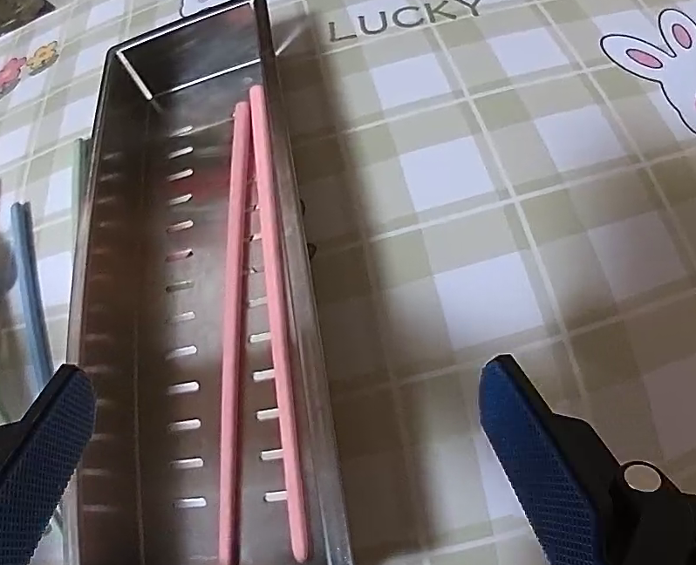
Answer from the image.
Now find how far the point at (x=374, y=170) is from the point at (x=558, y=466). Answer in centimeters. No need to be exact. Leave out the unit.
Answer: 18
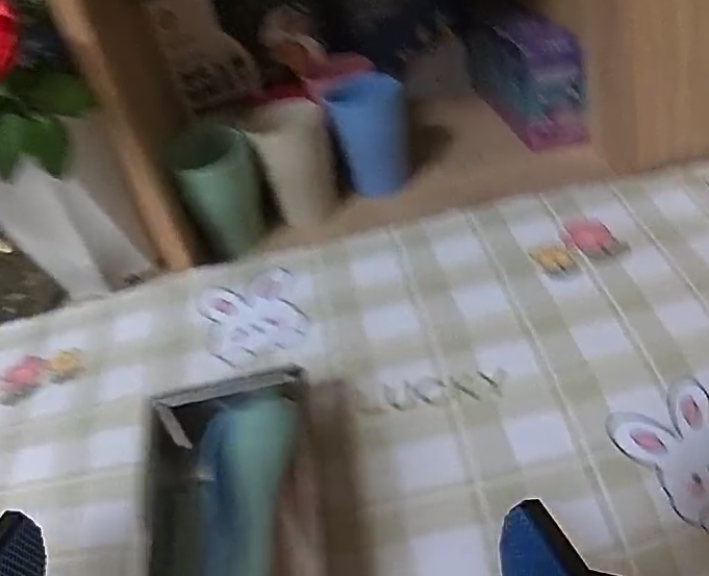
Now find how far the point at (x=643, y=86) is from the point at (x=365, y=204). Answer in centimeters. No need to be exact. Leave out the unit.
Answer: 28
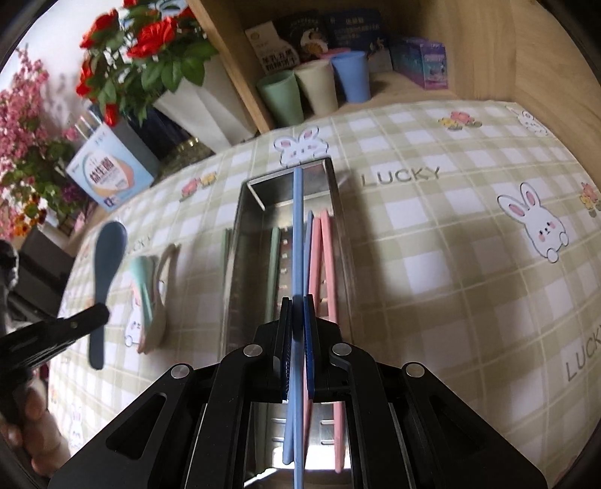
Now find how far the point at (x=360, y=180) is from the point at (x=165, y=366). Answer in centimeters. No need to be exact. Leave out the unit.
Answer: 29
